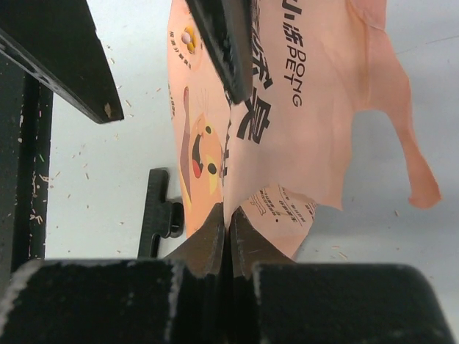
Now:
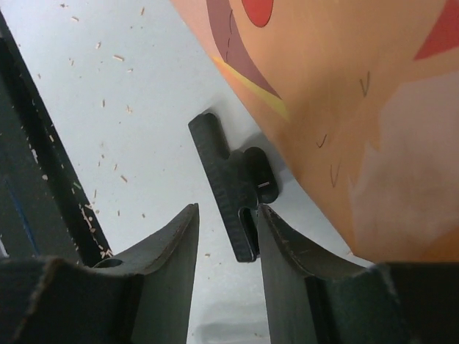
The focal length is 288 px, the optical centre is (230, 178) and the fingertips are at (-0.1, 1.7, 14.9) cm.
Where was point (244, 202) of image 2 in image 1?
[160, 231]
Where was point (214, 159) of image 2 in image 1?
[154, 198]
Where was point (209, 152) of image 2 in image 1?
[154, 193]
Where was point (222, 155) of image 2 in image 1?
[160, 199]
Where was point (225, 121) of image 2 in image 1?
[172, 181]
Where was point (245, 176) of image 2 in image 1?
[168, 218]
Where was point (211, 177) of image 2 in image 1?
[147, 207]
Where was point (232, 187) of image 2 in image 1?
[157, 219]
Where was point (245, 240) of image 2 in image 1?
[148, 252]
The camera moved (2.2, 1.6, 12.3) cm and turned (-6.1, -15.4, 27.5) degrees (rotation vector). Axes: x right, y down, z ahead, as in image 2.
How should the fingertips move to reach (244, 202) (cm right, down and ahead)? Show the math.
In image 1: (160, 231)
Lens distortion: small
With the camera's turn undone = (160, 231) rotated by (6.1, 15.4, -27.5) degrees = (260, 207)
Parallax in x = 260 - 244 = 16 px
Pixels from centre = 260 - 230 = 30 px
Depth = (focal length · move right - pixels from centre · move ahead) / parallax = (288 · 2.2 - 30 · 12.3) / 16 = (633.6 - 369) / 16 = 264.6 / 16 = 16.5 cm
Right of the camera = (x - centre x) · depth / focal length = (244 - 230) · 16.5 / 288 = 0.8 cm
Down from the camera = (y - centre y) · depth / focal length = (202 - 178) · 16.5 / 288 = 1.4 cm
Offset = (right, down, depth) - fingertips = (0.8, 1.4, 16.5) - (-0.1, 1.7, 14.9) = (0.9, -0.3, 1.6) cm
Is that point where the fingertips would close? maybe
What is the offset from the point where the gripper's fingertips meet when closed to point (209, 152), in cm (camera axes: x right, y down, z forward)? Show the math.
In image 1: (154, 193)
Lens distortion: small
With the camera's turn undone = (154, 193) rotated by (6.1, 15.4, -27.5) degrees = (238, 178)
Parallax in x = 238 - 209 = 29 px
Pixels from centre = 238 - 230 = 8 px
Depth = (focal length · move right - pixels from centre · move ahead) / parallax = (288 · 2.2 - 8 · 12.3) / 29 = (633.6 - 98.4) / 29 = 535.2 / 29 = 18.5 cm
Right of the camera = (x - centre x) · depth / focal length = (209 - 230) · 18.5 / 288 = -1.3 cm
Down from the camera = (y - centre y) · depth / focal length = (152 - 178) · 18.5 / 288 = -1.7 cm
Offset = (right, down, depth) - fingertips = (-1.3, -1.7, 18.5) - (-0.1, 1.7, 14.9) = (-1.2, -3.4, 3.6) cm
Is that point where the fingertips would close? no
